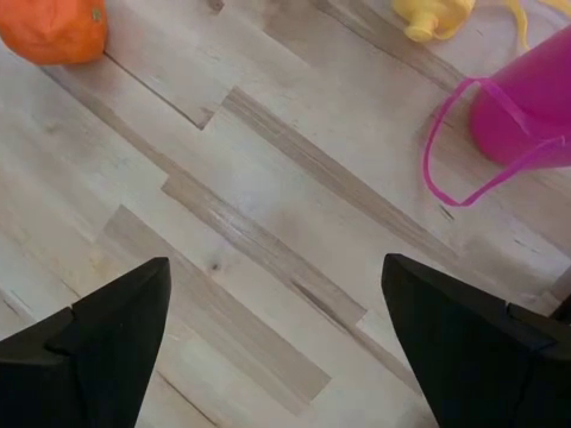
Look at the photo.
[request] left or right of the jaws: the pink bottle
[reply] right
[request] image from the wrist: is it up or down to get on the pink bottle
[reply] up
